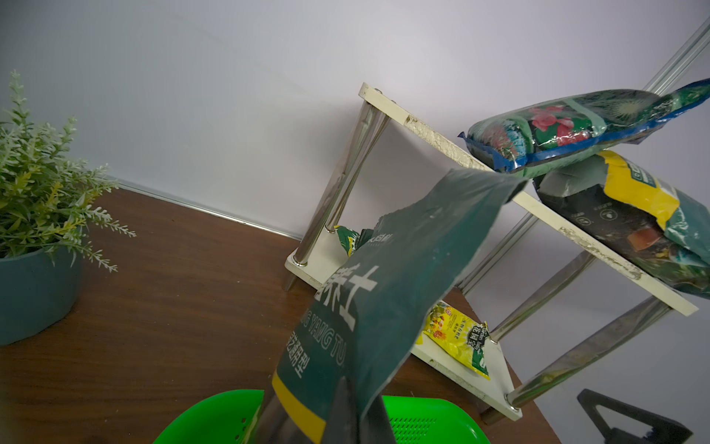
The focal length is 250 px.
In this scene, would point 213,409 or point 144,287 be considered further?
point 144,287

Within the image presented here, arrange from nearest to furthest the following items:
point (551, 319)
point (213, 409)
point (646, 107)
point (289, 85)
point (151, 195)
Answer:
point (213, 409), point (646, 107), point (289, 85), point (151, 195), point (551, 319)

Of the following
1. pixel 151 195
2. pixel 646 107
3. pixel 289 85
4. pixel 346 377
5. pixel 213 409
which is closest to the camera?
pixel 346 377

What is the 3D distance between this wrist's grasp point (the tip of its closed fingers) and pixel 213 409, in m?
0.184

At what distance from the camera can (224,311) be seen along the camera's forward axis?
381mm

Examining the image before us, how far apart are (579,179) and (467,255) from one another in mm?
380

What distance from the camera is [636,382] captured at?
0.530 metres

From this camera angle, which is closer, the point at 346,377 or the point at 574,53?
the point at 346,377

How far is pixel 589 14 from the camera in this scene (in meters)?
0.477

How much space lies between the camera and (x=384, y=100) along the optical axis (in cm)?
31.9

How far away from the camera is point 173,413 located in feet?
0.877

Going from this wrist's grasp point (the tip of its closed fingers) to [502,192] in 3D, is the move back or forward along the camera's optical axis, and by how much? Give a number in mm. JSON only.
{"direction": "back", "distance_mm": 17}

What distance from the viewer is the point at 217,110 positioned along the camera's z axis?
1.477ft

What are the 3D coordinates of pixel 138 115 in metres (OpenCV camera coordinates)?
(-0.378, -0.202, 0.434)

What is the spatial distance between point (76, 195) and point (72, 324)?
0.156m

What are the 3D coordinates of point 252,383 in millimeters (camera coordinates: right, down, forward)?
(-136, 176, 327)

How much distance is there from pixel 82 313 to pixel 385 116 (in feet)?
1.438

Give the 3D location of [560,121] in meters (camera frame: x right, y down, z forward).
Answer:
(0.256, -0.138, 0.312)

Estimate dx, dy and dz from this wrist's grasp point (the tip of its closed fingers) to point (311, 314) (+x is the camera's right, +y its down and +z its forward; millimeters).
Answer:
(-21, -17, 23)

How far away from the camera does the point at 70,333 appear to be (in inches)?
10.75

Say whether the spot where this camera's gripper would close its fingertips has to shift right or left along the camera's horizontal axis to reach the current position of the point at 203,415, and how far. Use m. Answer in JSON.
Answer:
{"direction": "left", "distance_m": 0.124}

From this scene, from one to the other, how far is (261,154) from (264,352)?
349 mm

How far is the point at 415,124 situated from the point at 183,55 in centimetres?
38.8

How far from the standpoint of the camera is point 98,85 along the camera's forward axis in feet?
1.320

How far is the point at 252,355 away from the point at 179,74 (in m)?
0.438

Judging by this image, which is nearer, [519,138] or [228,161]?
[519,138]

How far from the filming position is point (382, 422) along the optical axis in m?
0.069
